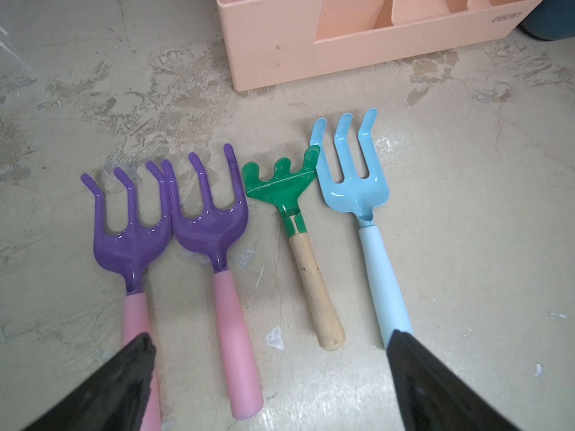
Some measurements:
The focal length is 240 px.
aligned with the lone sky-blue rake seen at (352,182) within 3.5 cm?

nope

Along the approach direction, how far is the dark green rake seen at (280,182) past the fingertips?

15.9 cm

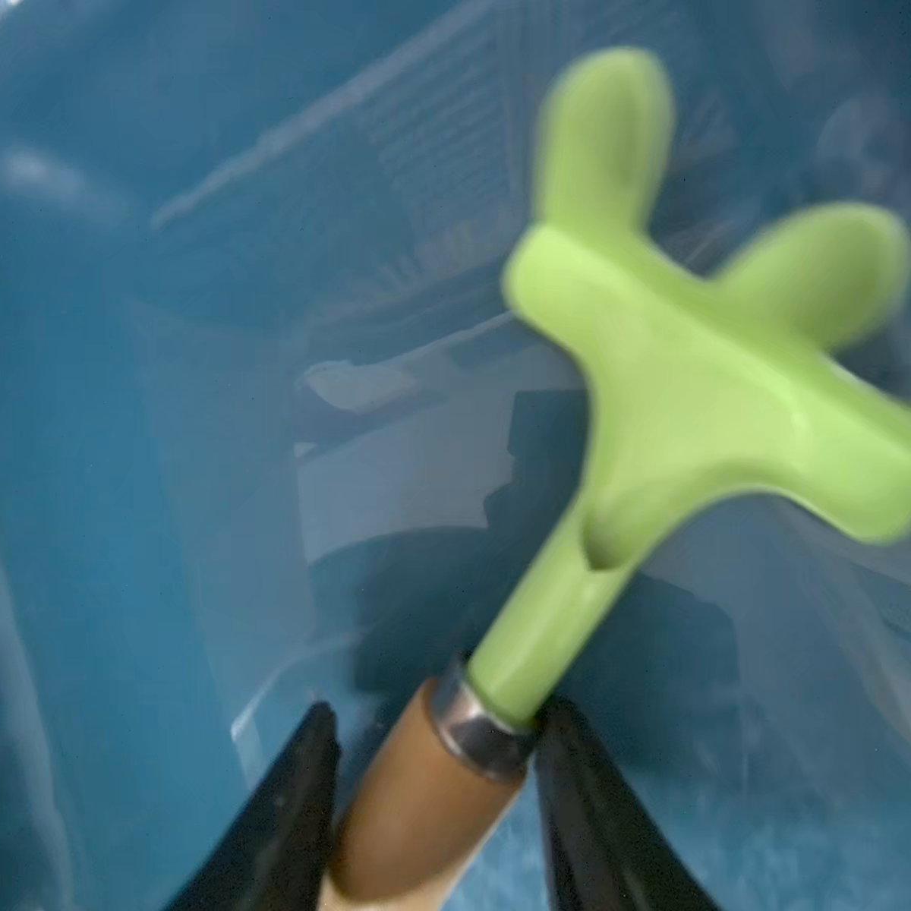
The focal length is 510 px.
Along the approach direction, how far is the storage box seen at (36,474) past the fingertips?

3.4 cm

